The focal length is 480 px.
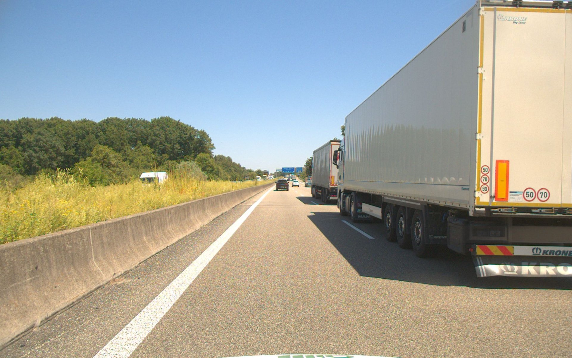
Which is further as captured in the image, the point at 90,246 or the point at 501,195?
the point at 90,246

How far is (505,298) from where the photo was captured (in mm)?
6316

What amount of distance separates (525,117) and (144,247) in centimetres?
681

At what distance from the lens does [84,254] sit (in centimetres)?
654

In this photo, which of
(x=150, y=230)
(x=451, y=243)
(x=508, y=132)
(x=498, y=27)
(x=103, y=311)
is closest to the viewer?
(x=103, y=311)

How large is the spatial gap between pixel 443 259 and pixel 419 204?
1.59m

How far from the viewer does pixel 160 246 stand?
396 inches

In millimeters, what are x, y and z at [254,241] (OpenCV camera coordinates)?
(-910, 1574, 12235)

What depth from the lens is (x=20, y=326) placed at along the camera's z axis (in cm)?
459

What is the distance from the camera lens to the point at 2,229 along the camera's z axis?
5.18 metres

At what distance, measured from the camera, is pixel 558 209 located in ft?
19.1

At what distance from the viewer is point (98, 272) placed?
6.76 meters

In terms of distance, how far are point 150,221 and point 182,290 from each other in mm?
3619

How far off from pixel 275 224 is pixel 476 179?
1065cm

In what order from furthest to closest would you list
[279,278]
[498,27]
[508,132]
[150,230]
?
[150,230]
[279,278]
[498,27]
[508,132]

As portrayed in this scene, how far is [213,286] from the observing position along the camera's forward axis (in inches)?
272

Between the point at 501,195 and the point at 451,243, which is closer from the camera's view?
the point at 501,195

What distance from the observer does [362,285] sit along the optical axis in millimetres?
7110

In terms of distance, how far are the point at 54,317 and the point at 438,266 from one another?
630cm

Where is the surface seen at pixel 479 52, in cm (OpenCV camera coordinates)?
(274, -170, 697)

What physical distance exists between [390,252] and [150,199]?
5.91 metres

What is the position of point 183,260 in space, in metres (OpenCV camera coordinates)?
(-2.06, 1.53, 9.19)

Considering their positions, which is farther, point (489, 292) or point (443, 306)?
point (489, 292)
